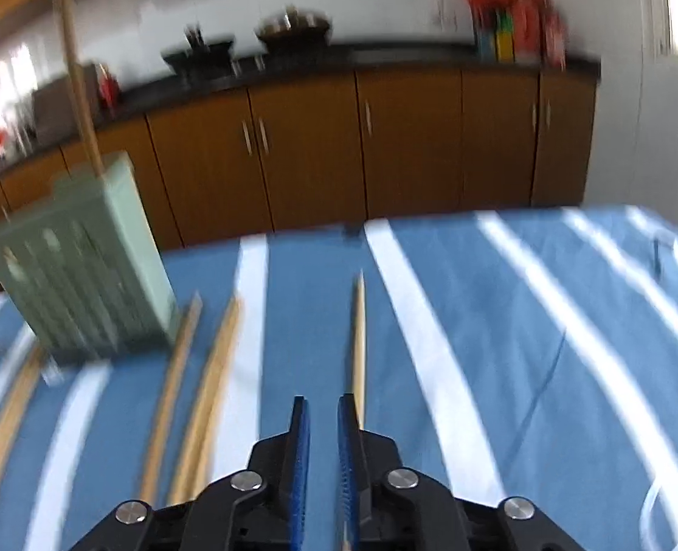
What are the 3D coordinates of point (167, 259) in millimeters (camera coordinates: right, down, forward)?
(-188, -21, 384)

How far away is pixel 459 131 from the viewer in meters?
1.366

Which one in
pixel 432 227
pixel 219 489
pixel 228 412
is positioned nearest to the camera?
pixel 219 489

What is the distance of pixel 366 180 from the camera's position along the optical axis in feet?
4.691

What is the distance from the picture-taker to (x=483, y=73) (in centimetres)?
123.9

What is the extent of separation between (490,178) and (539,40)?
76.8 centimetres

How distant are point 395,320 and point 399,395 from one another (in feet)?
0.235

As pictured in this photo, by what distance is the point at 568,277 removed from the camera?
12.20 inches

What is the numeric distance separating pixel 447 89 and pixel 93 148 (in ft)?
4.533

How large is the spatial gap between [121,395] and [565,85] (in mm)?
1823

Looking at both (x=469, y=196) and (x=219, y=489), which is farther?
(x=469, y=196)

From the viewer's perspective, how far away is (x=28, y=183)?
110.8 centimetres

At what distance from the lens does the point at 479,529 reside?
63 millimetres

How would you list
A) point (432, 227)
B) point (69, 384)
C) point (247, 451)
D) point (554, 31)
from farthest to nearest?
point (554, 31) > point (432, 227) > point (69, 384) > point (247, 451)

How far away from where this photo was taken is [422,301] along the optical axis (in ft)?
0.969

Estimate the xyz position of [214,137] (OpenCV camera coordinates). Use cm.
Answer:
(-43.4, -50.2, 122.8)

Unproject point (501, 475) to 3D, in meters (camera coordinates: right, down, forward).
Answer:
(0.088, 0.104, 0.166)

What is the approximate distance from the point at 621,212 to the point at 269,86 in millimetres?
1127

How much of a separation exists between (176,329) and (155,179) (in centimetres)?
119.4

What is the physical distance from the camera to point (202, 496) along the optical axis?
6.6 cm

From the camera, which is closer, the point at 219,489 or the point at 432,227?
the point at 219,489

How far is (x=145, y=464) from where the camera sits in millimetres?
184
